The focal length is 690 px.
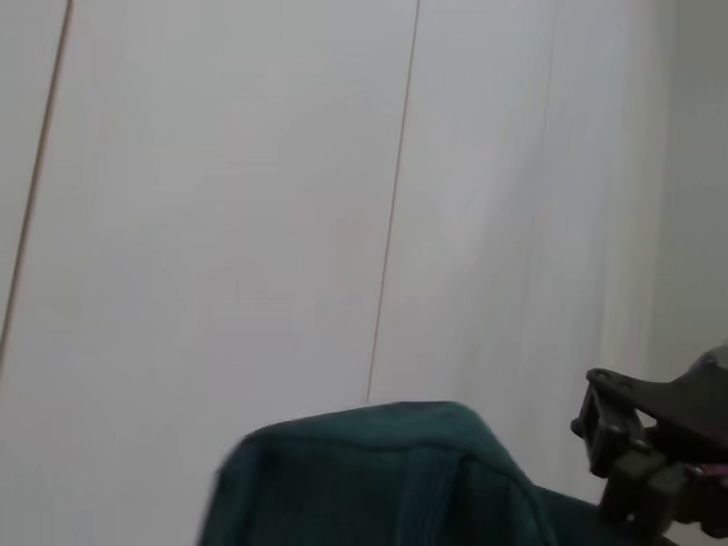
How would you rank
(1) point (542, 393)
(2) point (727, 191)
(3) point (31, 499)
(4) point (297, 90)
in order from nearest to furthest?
(3) point (31, 499) < (4) point (297, 90) < (1) point (542, 393) < (2) point (727, 191)

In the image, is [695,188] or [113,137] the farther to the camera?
[695,188]

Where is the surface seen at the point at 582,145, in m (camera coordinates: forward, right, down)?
(1.107, 0.359, -0.208)

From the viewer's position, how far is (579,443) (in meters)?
1.13

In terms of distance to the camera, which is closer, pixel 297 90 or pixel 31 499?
pixel 31 499

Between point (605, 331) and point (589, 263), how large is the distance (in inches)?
5.88

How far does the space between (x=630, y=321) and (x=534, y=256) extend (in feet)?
1.58

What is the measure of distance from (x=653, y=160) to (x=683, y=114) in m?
0.18

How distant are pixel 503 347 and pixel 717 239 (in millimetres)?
787

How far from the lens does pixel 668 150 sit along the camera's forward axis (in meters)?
1.53

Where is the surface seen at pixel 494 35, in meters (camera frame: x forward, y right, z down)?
(0.853, 0.168, -0.294)

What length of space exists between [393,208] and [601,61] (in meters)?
0.67

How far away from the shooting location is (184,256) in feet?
1.61

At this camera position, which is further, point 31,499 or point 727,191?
point 727,191

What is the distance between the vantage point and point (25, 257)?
0.40 metres

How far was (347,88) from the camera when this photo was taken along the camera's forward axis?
0.63 meters

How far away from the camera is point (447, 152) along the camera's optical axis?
0.77 meters

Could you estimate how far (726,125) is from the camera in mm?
1474

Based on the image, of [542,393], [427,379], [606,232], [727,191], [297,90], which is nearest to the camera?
[297,90]

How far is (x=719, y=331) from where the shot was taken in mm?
1394

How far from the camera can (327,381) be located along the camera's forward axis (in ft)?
2.03

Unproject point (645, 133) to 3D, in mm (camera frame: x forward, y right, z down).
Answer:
(1385, 571, -282)

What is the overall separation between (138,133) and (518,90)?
597mm
